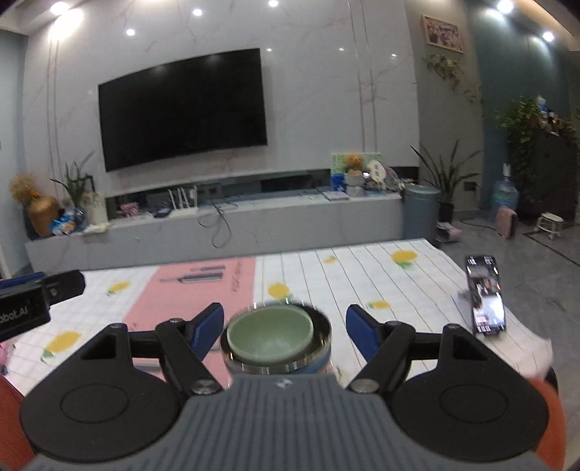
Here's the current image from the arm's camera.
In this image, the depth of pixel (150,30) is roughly 1.37 m.
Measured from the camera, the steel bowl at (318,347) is 0.27 m away.
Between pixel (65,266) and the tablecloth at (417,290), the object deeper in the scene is pixel (65,266).
